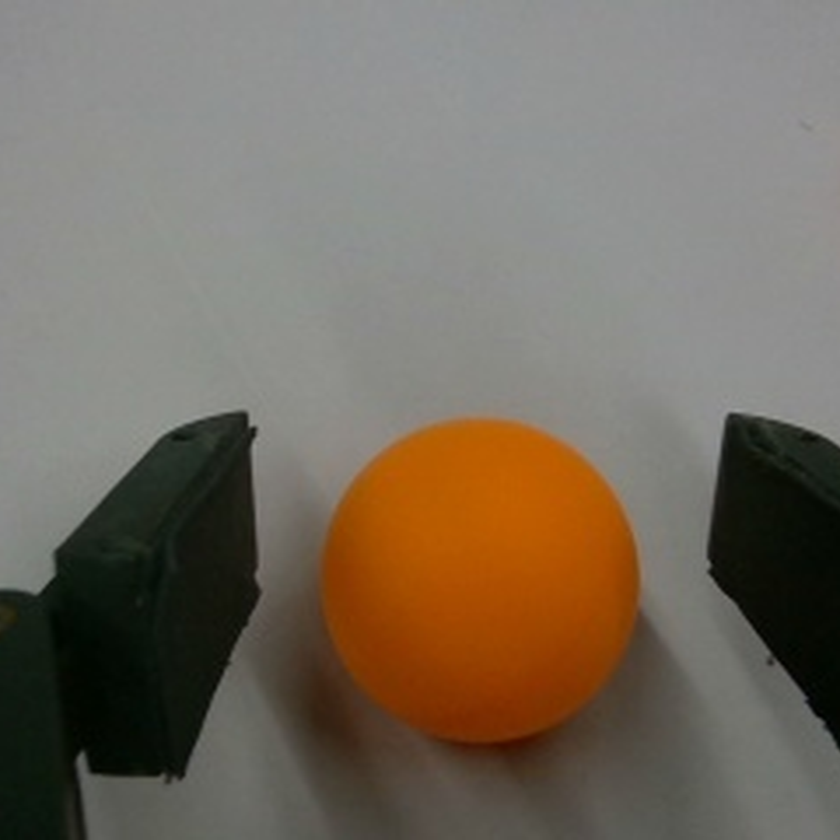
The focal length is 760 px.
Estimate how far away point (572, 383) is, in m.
0.136
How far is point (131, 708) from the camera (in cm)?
6.4
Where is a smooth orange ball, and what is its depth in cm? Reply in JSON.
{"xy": [477, 568], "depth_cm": 8.2}
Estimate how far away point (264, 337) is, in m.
0.134
